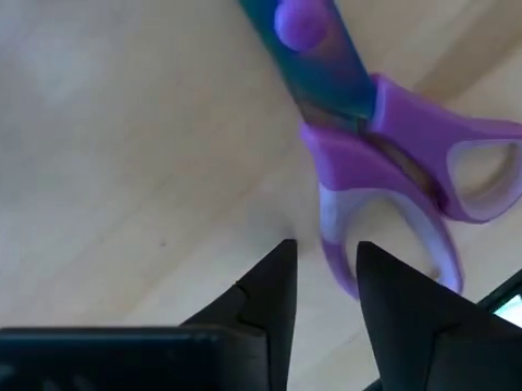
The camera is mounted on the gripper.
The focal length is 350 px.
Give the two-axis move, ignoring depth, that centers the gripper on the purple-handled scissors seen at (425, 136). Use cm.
I'd say 2.2 centimetres to the right and 3.9 centimetres up.
